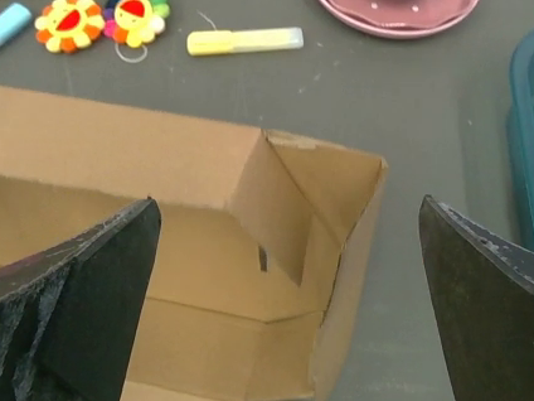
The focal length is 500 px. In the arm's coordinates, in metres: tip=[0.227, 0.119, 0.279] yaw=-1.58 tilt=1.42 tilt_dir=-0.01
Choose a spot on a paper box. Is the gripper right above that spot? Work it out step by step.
Paper box: pixel (63, 151)
Spot straight below the gripper: (281, 346)
Gap right in the picture ≈ -0.113 m
Gap up in the picture ≈ 0.064 m
Picture right, in the arm's axes = (cos(yaw), sin(yaw)) = (cos(-1.58), sin(-1.58)) = (-0.009, -1.000)
Picture up, in the arm's axes = (-sin(yaw), cos(yaw)) = (1.000, -0.009)
Move = gap right * picture right + gap up * picture up = -0.113 * (-0.009, -1.000) + 0.064 * (1.000, -0.009) = (0.065, 0.112) m
New position = tip + move = (0.227, 0.119) + (0.065, 0.112) = (0.292, 0.231) m
Length of the move = sqrt(0.065^2 + 0.112^2) = 0.129 m
Lined up (within 0.02 m)? 0.129 >= 0.02, so no
